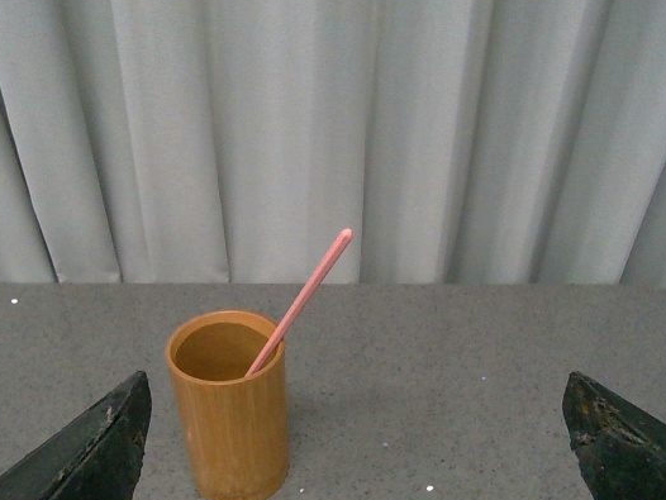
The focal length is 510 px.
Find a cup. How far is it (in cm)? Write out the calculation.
Pixel: (233, 414)
Opposite edges: (181, 419), (285, 397)
Span in the image = sqrt((285 - 181)^2 + (419 - 397)^2) = 106 px
Physical span ≈ 7.3 cm
Distance from the camera = focal length * physical span / span in the image = 510 * 7.3 / 106 = 35.1 cm
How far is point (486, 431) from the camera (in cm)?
44.5
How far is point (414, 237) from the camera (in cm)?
64.1
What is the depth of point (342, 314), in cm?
59.5
